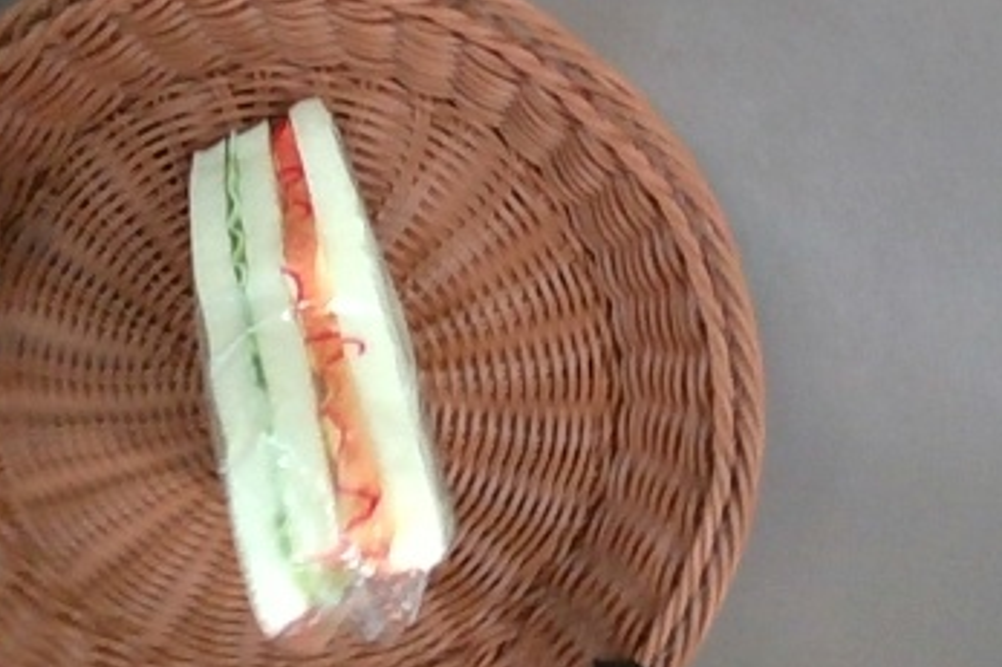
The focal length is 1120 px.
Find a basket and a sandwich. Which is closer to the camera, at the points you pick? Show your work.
Basket: pixel (18, 405), depth ≈ 37.8 cm
Sandwich: pixel (310, 373), depth ≈ 29.1 cm
Depths: 29.1 < 37.8
Closer: sandwich
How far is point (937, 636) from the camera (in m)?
0.41
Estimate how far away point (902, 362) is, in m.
0.39
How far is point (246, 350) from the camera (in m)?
0.30
